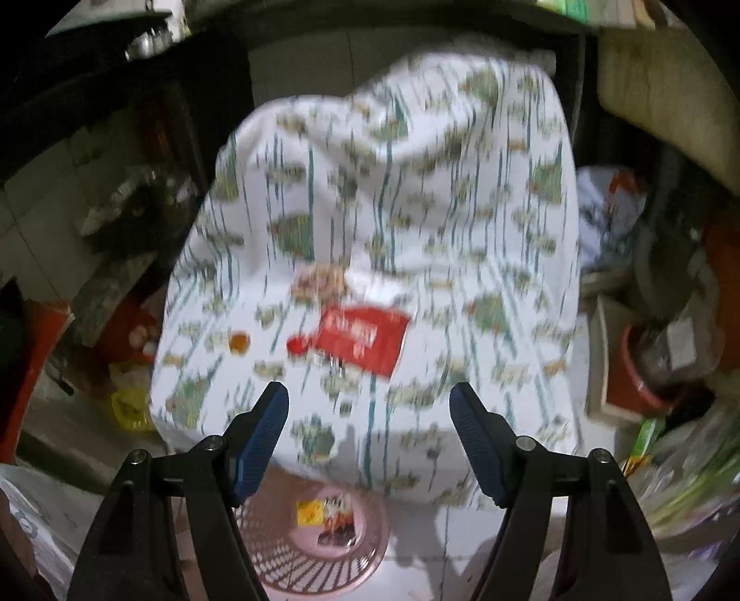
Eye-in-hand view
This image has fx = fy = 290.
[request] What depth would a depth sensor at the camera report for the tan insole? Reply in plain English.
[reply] This image doesn't seem to have a tan insole in it.
[request] Looking at this photo, what's the depth of the red wrapper? Reply in plain English.
[reply] The red wrapper sits 32.1 cm from the camera.
